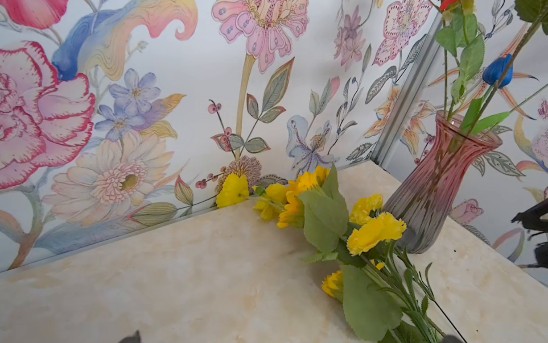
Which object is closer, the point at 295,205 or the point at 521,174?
the point at 295,205

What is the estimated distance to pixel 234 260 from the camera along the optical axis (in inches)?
16.04

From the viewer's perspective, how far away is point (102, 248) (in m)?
0.373

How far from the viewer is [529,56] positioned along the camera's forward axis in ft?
1.866

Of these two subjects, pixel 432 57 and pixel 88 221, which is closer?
pixel 88 221

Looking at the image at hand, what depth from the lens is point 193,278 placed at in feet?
1.217

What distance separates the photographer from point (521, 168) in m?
0.607

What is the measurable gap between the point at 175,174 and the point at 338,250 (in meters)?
0.240

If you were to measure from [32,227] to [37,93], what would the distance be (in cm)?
14.3

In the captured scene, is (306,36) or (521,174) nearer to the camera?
(306,36)

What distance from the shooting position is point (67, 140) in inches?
12.44

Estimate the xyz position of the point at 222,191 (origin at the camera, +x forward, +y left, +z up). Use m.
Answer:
(0.492, 0.082, -0.031)

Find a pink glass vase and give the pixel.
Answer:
(436, 187)

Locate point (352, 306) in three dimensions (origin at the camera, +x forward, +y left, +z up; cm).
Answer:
(34.7, -9.4, -15.1)

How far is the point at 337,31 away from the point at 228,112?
21.9 cm

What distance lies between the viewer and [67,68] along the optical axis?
28.5 cm

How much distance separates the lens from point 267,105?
18.36 inches

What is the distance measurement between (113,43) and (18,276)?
0.244 metres
